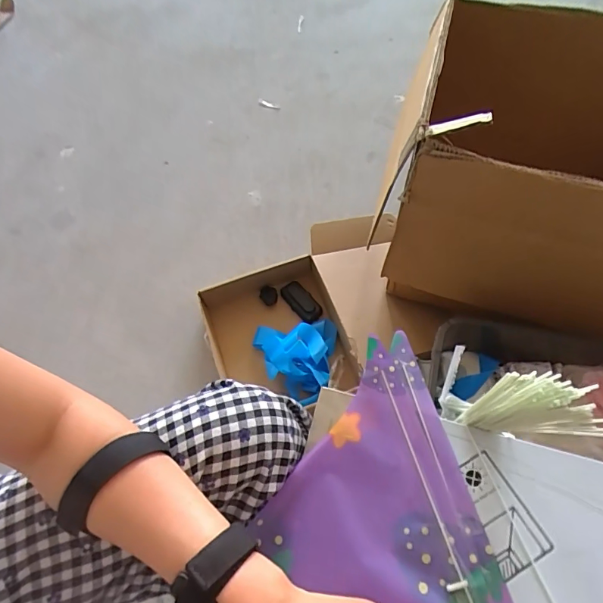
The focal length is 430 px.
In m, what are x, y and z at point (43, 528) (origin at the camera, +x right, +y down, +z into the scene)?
(-0.201, 0.176, 0.331)

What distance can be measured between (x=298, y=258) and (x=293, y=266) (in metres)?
0.023

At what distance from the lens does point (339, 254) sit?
0.960 m

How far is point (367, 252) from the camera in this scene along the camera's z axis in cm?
96.7

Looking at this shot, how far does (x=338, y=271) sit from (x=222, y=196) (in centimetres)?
41.8

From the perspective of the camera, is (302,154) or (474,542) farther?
(302,154)

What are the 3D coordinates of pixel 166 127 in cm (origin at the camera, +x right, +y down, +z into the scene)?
(-43.9, -56.4, 138.3)

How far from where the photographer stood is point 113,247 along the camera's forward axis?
1.092 m

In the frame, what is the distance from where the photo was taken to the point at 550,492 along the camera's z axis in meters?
0.377

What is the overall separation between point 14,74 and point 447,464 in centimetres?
178.4

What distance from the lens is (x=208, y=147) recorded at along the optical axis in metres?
1.274

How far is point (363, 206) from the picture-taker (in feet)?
3.603

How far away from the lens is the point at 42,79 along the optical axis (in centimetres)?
145.0

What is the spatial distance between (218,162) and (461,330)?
83.5cm

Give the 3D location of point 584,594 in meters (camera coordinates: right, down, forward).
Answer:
(0.227, 0.235, 0.342)

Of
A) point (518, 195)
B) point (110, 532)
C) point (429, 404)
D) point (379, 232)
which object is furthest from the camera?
point (379, 232)

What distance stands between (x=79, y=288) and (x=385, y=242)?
2.506 ft

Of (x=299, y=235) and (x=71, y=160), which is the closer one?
(x=299, y=235)

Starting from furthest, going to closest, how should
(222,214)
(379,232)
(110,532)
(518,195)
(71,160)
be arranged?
(71,160) > (222,214) > (379,232) > (518,195) > (110,532)

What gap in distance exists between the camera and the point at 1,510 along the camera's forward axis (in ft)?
1.107

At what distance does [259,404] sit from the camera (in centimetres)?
37.8

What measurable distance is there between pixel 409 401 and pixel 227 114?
47.70 inches

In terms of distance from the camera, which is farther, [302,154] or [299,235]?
[302,154]
